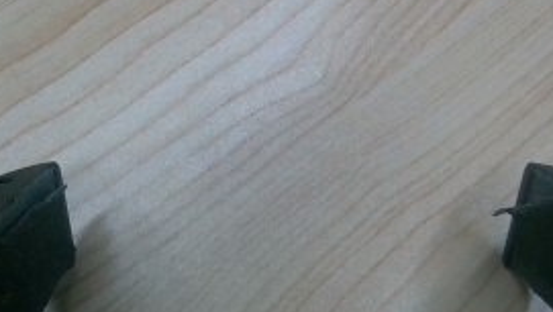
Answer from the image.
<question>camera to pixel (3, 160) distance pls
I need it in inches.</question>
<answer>3.9 in</answer>
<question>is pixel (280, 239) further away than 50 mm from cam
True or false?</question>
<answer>true</answer>
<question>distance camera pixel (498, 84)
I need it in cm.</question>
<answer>11.7 cm</answer>
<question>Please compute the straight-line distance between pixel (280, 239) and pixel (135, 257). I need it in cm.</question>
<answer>3.1 cm</answer>
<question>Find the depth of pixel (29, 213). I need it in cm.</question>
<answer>6.8 cm</answer>
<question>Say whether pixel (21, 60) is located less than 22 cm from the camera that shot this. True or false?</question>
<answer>true</answer>
